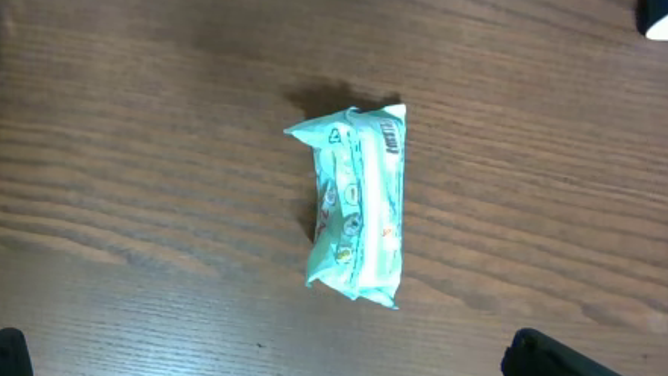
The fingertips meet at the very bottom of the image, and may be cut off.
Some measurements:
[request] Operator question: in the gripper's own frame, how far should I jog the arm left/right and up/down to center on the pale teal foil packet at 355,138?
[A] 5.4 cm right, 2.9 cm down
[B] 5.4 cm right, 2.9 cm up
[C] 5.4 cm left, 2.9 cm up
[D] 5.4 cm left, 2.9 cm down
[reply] [A]
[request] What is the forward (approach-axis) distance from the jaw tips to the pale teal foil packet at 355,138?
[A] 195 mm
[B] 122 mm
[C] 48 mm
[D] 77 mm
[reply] [A]
